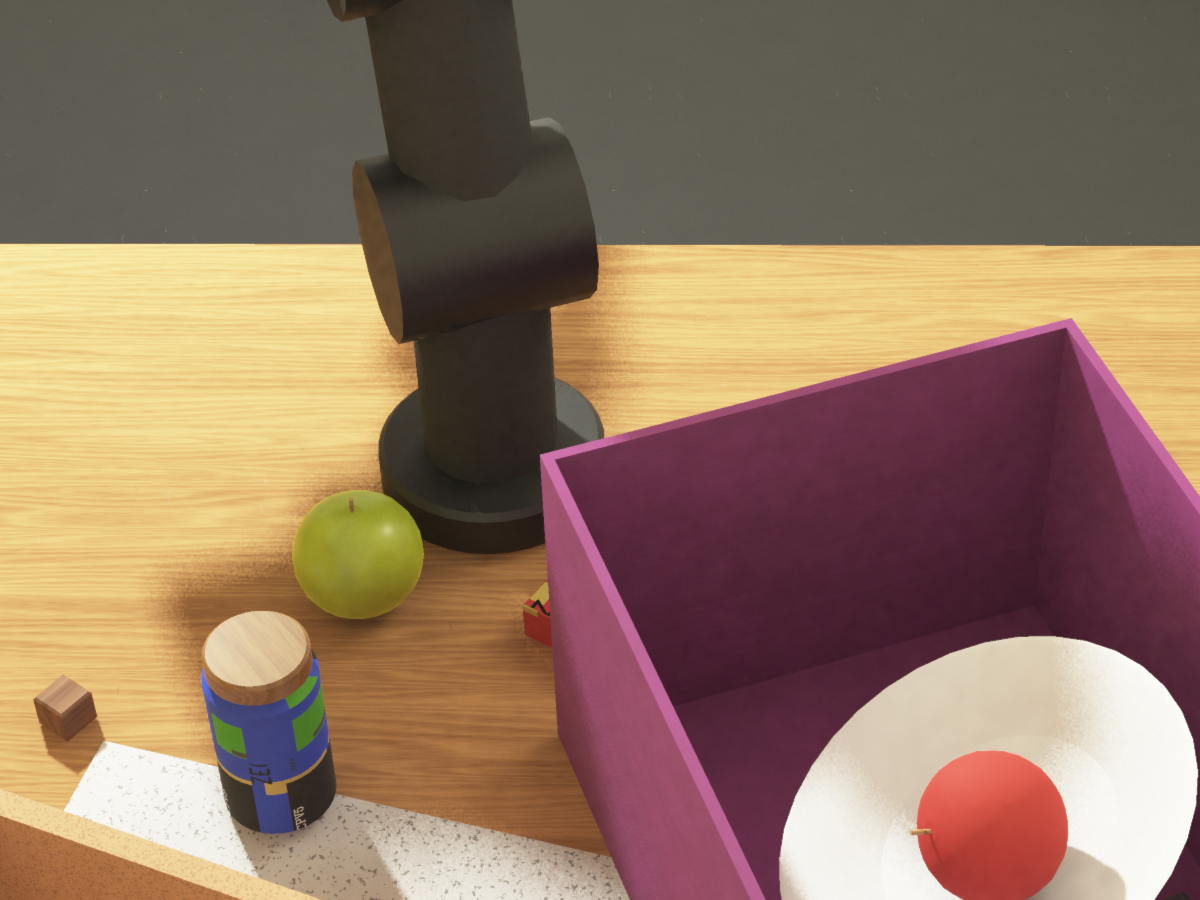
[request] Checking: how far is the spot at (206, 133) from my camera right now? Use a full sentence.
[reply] From the viewpoint of this photo, the spot at (206, 133) is 3.31 metres away.
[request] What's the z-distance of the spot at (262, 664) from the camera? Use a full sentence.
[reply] From where the picture was taken, the spot at (262, 664) is about 1.44 metres away.
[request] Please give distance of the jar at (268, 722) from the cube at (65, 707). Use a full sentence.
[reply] The straight-line distance between the jar at (268, 722) and the cube at (65, 707) is 0.17 metres.
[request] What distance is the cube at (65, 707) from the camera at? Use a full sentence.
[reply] The camera is separated from the cube at (65, 707) by 1.55 metres.
